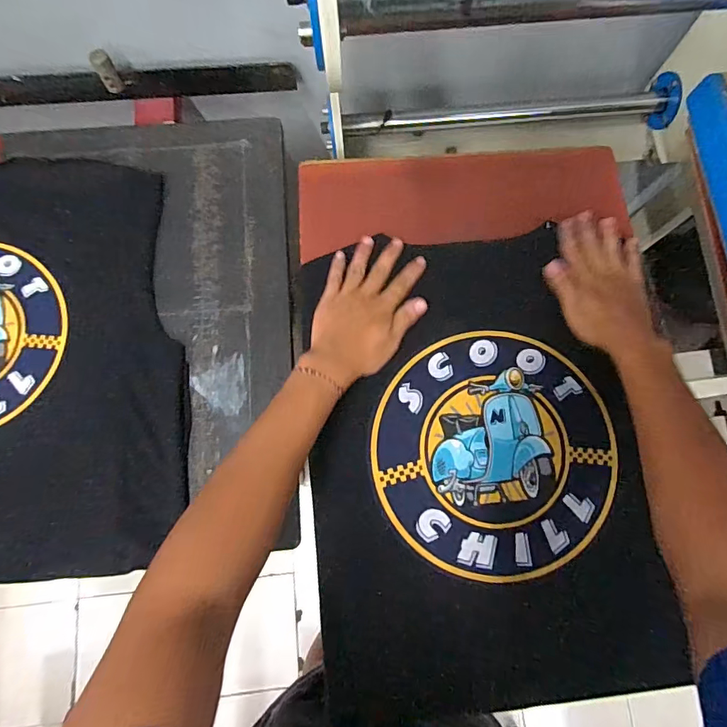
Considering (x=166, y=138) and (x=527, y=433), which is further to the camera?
(x=166, y=138)

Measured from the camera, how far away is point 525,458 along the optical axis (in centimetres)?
48.0

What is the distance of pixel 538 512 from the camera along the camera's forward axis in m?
0.471

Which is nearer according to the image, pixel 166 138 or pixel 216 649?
pixel 216 649

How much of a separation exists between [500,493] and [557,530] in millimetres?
71

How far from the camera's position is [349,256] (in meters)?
0.521

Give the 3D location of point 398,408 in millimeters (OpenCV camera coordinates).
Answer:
(40, 49, 492)

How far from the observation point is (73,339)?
0.615m

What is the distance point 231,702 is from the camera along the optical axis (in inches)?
46.78

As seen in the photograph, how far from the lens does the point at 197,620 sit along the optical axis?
0.308 meters

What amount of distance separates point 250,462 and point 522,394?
300 mm

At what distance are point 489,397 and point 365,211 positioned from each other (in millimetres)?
273

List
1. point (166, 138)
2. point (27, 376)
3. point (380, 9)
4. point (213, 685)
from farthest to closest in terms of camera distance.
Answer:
point (166, 138) → point (27, 376) → point (213, 685) → point (380, 9)

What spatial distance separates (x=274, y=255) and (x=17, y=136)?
1.648ft

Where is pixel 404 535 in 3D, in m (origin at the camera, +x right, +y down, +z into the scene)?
(0.044, 0.178, 0.468)

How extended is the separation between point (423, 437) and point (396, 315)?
0.448 feet

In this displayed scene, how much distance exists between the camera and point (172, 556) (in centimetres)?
31.8

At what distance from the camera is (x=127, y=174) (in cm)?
65.6

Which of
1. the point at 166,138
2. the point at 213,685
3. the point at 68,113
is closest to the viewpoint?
the point at 213,685

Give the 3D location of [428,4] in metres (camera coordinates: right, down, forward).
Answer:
(0.039, -0.210, 0.255)

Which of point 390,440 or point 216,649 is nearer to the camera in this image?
point 216,649

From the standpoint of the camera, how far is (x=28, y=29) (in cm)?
92.9

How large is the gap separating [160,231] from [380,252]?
327 millimetres
